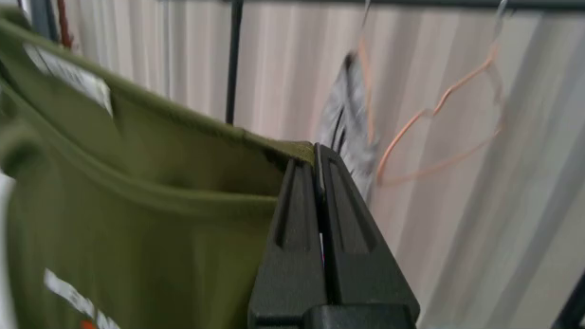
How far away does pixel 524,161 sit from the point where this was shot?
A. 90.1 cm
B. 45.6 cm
A
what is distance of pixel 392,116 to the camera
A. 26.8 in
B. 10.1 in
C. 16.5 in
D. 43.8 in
D
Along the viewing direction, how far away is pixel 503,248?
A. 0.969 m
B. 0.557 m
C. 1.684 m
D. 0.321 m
A
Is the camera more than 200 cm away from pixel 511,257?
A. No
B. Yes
A
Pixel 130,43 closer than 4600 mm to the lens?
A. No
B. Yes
B
